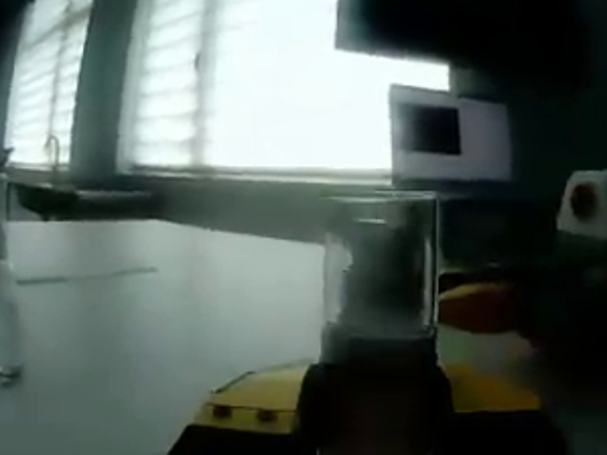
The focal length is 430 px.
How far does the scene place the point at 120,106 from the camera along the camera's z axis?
223.7 cm

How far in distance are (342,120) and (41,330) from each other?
132.2 centimetres

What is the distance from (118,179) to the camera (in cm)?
223.5

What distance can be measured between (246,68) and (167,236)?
1.056 metres

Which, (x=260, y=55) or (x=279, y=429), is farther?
(x=260, y=55)

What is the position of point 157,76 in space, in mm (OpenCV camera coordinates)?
(-794, -778, 2124)

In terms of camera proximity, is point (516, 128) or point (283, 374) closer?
point (283, 374)

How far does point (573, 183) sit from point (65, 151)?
3117 mm

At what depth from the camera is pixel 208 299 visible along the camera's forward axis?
0.466 m

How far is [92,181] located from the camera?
7.893 feet

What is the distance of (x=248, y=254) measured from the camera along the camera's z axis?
31.22 inches

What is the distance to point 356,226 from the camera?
102mm

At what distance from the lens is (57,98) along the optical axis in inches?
112.29

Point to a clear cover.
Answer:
[380, 256]

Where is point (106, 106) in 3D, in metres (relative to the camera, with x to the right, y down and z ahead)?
(-1.188, -0.681, 2.332)

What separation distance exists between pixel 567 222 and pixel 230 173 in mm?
1613

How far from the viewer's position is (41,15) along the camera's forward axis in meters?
3.269

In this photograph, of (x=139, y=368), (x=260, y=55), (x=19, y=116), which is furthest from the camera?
(x=19, y=116)
